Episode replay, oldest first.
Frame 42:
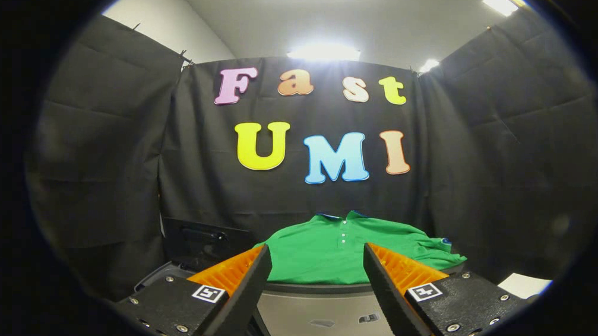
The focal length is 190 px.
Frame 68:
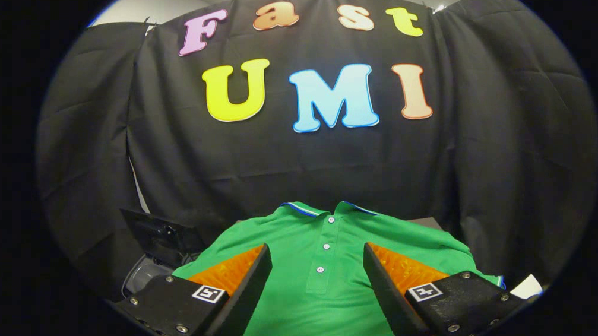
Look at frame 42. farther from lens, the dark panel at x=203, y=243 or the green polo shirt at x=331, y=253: the dark panel
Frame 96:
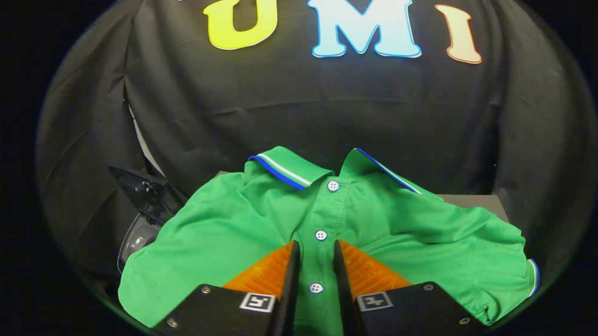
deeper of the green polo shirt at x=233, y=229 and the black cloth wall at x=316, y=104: the black cloth wall
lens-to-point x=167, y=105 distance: 66.0 cm
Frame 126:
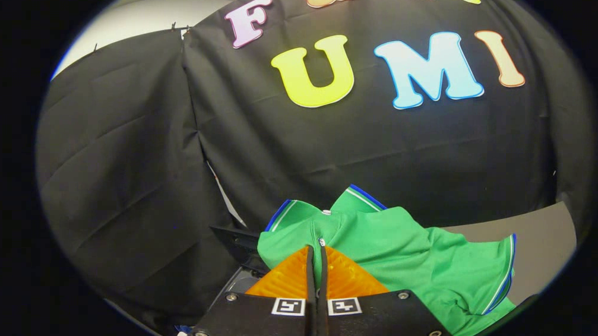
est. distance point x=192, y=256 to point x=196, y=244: 8.3 cm
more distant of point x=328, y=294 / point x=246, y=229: point x=246, y=229
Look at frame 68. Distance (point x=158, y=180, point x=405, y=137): 116.6 cm
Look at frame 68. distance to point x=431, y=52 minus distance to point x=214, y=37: -10.5 cm
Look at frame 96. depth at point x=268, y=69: 59.2 cm
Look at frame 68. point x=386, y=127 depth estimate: 71.9 cm
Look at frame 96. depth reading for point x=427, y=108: 52.7 cm
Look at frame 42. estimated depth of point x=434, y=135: 92.0 cm
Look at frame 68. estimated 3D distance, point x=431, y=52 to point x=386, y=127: 51.9 cm
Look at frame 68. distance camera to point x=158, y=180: 78.6 cm
